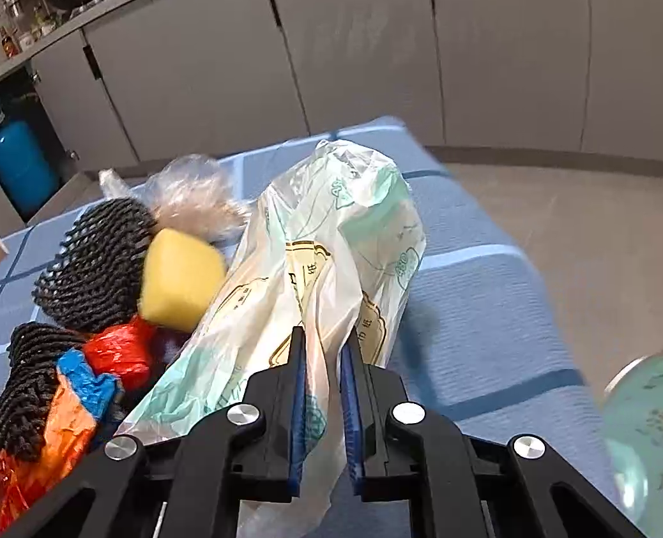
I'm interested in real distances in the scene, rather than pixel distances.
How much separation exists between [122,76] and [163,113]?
229mm

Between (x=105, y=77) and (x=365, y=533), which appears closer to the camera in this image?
(x=365, y=533)

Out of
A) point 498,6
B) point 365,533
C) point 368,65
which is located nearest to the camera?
point 365,533

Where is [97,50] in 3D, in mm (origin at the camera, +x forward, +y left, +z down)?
(1138, 891, -822)

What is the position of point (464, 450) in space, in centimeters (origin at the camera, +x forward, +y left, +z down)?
(6.5, -2.5, 3.4)

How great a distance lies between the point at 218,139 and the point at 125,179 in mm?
632

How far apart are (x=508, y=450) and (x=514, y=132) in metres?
1.162

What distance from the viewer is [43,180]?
60.42 inches

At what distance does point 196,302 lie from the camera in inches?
9.02

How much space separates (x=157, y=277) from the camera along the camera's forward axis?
0.227 metres

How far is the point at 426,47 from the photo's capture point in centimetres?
91.2

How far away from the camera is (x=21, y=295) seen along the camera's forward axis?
329 millimetres

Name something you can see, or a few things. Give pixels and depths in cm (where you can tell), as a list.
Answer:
- clear plastic wad [190,200]
- yellow sponge [181,286]: 22.8 cm
- crinkled plastic bag [318,263]: 11.8 cm

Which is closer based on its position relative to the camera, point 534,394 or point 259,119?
point 534,394

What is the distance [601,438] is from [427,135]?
1.091 meters

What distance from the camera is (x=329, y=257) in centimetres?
11.7

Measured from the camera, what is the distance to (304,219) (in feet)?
0.430

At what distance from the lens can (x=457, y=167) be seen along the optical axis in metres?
1.169
